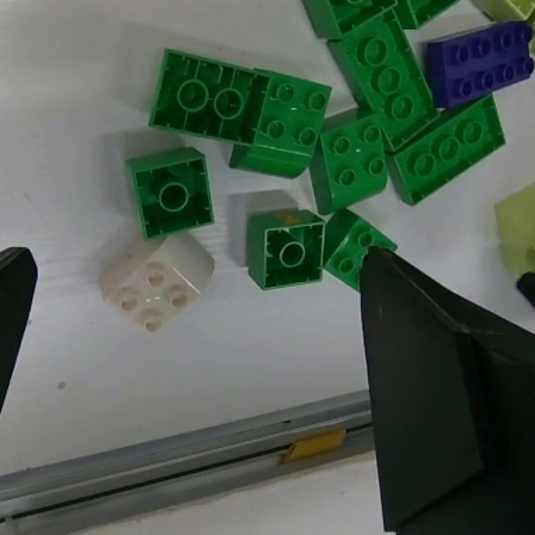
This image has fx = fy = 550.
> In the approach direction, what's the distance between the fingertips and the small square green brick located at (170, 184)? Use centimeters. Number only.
7.0
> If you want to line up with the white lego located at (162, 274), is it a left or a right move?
left
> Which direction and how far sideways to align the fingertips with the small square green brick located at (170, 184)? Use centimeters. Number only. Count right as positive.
-0.7
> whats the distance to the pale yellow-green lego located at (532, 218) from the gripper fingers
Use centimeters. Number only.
24.9
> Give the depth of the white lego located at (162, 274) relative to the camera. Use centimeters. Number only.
24.3
